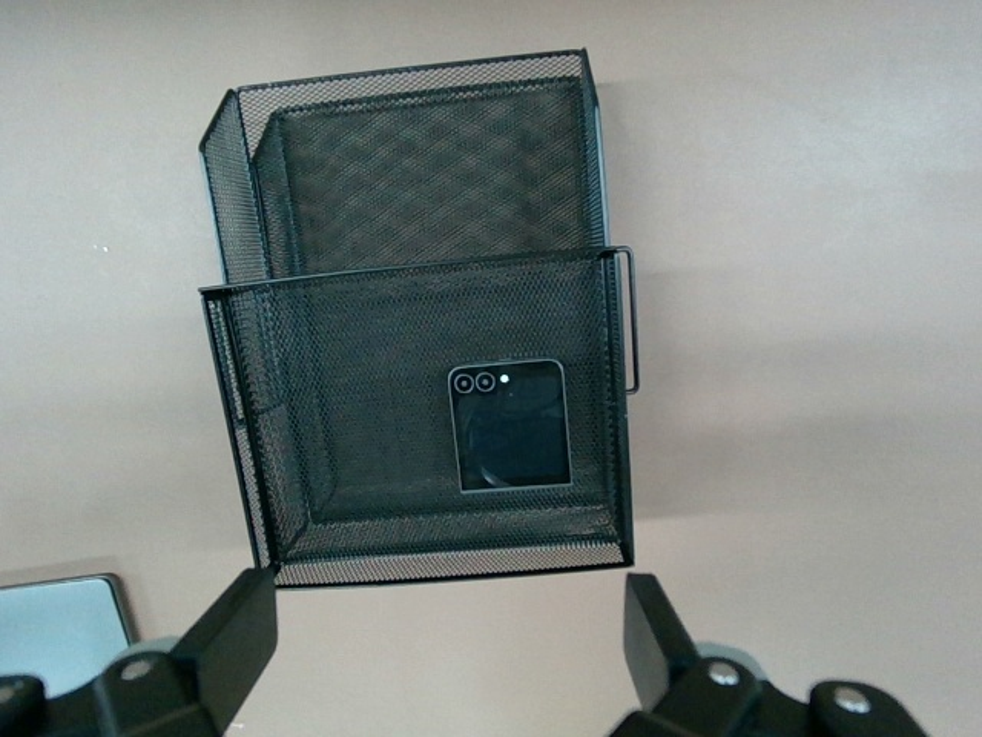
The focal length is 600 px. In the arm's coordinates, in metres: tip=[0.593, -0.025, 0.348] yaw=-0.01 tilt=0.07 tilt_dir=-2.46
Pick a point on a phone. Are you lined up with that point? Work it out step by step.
Phone: at (507, 403)
Going straight down, the gripper lands at: (492, 412)
Error right in the picture ≈ 0.009 m
Error up in the picture ≈ 0.006 m
Picture right, in the arm's axes = (cos(yaw), sin(yaw)) = (cos(-0.01), sin(-0.01)) = (1.000, -0.010)
Picture up, in the arm's axes = (-sin(yaw), cos(yaw)) = (0.010, 1.000)
Move = error right × picture right + error up × picture up = 0.009 × (1.000, -0.010) + 0.006 × (0.010, 1.000) = (0.009, 0.006) m
Goal = tip + move = (0.593, -0.025) + (0.009, 0.006) = (0.602, -0.019) m
Distance to move = √(0.009² + 0.006²) = 0.011 m
Lined up (within 0.02 m)? 0.011 < 0.02, so yes
